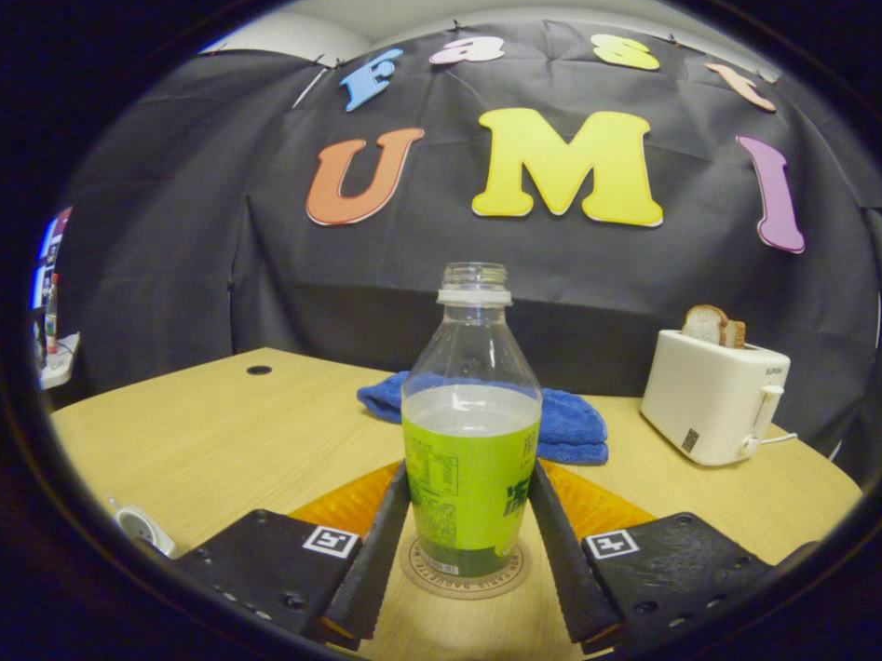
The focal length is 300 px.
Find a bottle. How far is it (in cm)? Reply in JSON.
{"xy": [470, 384], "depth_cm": 11.0}
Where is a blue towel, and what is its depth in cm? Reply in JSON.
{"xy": [570, 420], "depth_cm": 35.1}
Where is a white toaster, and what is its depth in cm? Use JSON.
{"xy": [715, 384], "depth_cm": 25.6}
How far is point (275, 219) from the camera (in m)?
0.679
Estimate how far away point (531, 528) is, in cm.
18.8
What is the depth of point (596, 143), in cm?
43.1
